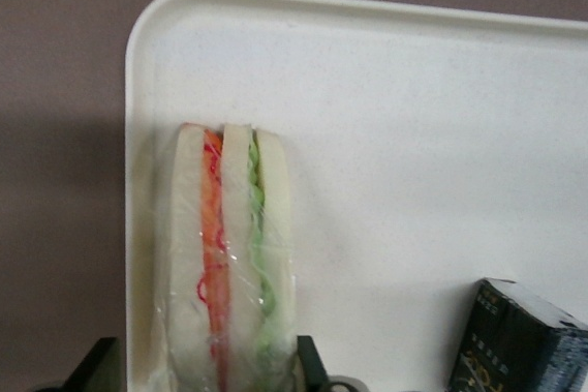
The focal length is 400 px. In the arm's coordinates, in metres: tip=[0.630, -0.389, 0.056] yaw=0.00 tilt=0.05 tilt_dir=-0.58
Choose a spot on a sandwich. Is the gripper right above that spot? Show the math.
Sandwich: pixel (227, 295)
Going straight down, the gripper lands at: (230, 345)
Gap right in the image ≈ 0.001 m
Gap up in the image ≈ 0.029 m
Image right, in the arm's axes = (cos(yaw), sin(yaw)) = (cos(0.00), sin(0.00)) = (1.000, 0.000)
Image up, in the arm's axes = (-sin(yaw), cos(yaw)) = (0.000, 1.000)
Move = gap right × image right + gap up × image up = 0.001 × (1.000, 0.000) + 0.029 × (0.000, 1.000) = (0.001, 0.029) m
Goal = tip + move = (0.630, -0.389) + (0.001, 0.029) = (0.631, -0.360) m
Distance to move = √(0.001² + 0.029²) = 0.029 m
Lined up (within 0.02 m)? 0.029 ≥ 0.02, so no
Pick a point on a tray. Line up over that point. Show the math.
Tray: pixel (423, 119)
Going straight down, the gripper lands at: (230, 345)
Gap right in the image ≈ 0.098 m
Gap up in the image ≈ 0.091 m
Image right, in the arm's axes = (cos(yaw), sin(yaw)) = (cos(0.00), sin(0.00)) = (1.000, 0.000)
Image up, in the arm's axes = (-sin(yaw), cos(yaw)) = (0.000, 1.000)
Move = gap right × image right + gap up × image up = 0.098 × (1.000, 0.000) + 0.091 × (0.000, 1.000) = (0.098, 0.091) m
Goal = tip + move = (0.630, -0.389) + (0.098, 0.091) = (0.728, -0.298) m
Distance to move = √(0.098² + 0.091²) = 0.134 m
Lined up before the move (within 0.02 m)? 0.134 ≥ 0.02, so no
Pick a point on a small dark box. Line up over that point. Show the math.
Small dark box: pixel (511, 361)
Going straight down, the gripper lands at: (230, 345)
Gap right in the image ≈ 0.128 m
Gap up in the image ≈ -0.018 m
Image right, in the arm's axes = (cos(yaw), sin(yaw)) = (cos(0.00), sin(0.00)) = (1.000, 0.000)
Image up, in the arm's axes = (-sin(yaw), cos(yaw)) = (0.000, 1.000)
Move = gap right × image right + gap up × image up = 0.128 × (1.000, 0.000) + (-0.018) × (0.000, 1.000) = (0.128, -0.018) m
Goal = tip + move = (0.630, -0.389) + (0.128, -0.018) = (0.758, -0.407) m
Distance to move = √(0.128² + (-0.018)²) = 0.129 m
Lined up before the move (within 0.02 m)? 0.129 ≥ 0.02, so no
